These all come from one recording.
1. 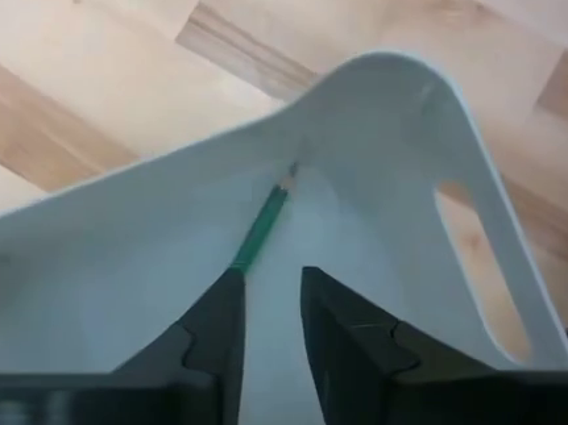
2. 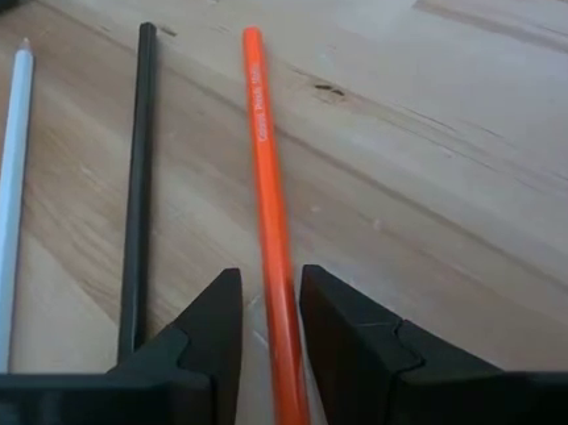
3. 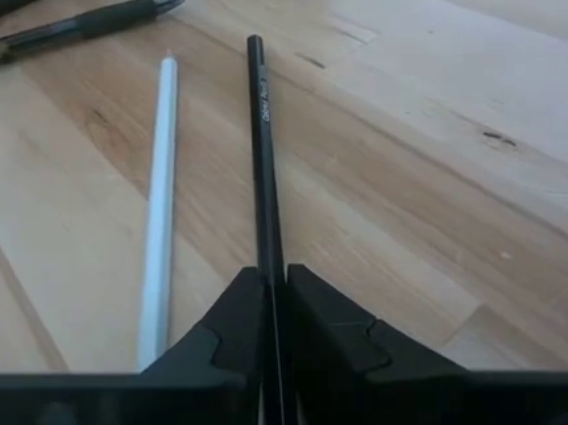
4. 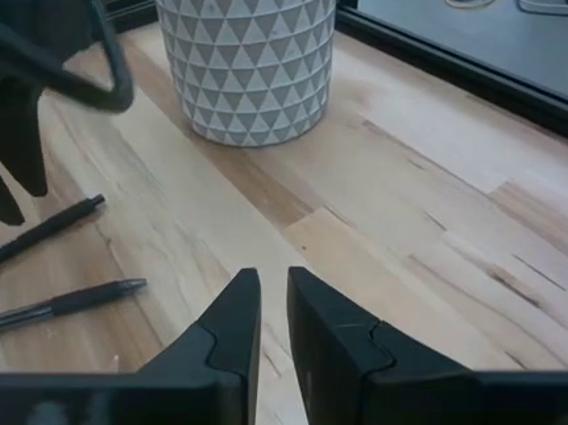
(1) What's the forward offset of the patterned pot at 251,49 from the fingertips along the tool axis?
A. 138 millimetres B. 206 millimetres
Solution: B.
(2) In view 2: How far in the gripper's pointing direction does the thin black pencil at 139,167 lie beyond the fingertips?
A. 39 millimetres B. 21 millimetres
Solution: A.
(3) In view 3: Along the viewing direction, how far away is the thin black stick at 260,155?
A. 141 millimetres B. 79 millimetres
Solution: A.
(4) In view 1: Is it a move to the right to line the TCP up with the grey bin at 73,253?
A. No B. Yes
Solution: A.
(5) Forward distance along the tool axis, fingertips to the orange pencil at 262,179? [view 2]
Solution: 26 millimetres
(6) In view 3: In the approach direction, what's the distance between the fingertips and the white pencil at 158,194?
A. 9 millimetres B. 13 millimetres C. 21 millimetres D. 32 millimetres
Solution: D.
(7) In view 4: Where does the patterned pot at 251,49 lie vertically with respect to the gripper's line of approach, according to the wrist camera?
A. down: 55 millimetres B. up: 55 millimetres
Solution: B.
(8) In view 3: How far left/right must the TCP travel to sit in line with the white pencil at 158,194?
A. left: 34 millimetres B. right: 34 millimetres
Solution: A.
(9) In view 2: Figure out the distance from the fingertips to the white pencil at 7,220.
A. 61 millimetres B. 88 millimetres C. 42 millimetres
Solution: B.
